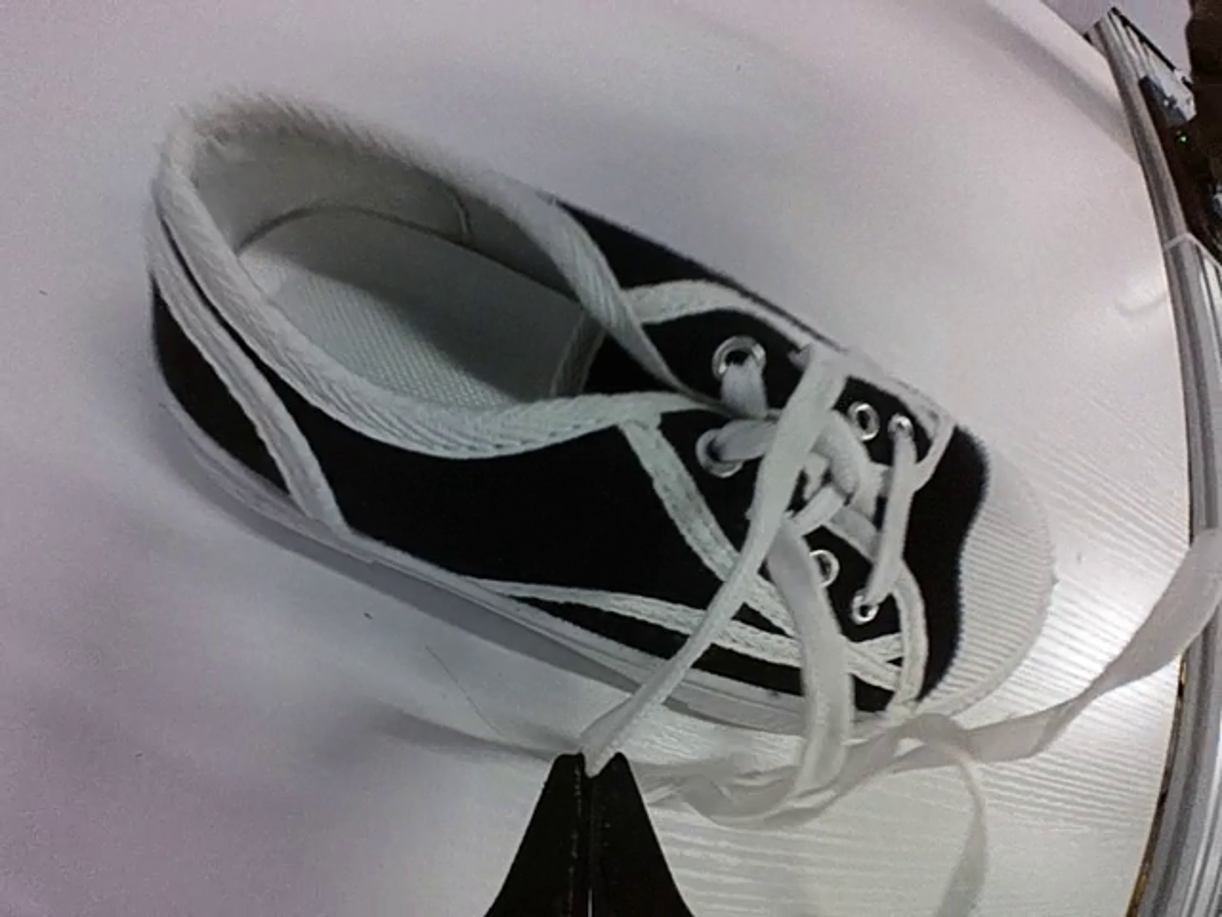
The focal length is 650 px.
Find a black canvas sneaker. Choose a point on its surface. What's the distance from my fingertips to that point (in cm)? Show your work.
Where the fingertips would meet: pixel (590, 783), depth ≈ 9.3 cm
Black canvas sneaker: pixel (443, 371), depth ≈ 13.3 cm
Forward = object depth - fingertip depth = 13.3 - 9.3 = 4.0 cm
Right of the fingertips ≈ -3.1 cm
Down from the fingertips ≈ -6.9 cm
Total distance = √(forward² + right² + down²) = √(4.0² + (-3.1)² + (-6.9)²) = 8.6 cm
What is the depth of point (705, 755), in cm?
15.8
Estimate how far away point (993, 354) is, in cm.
22.3
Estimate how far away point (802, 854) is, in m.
0.156
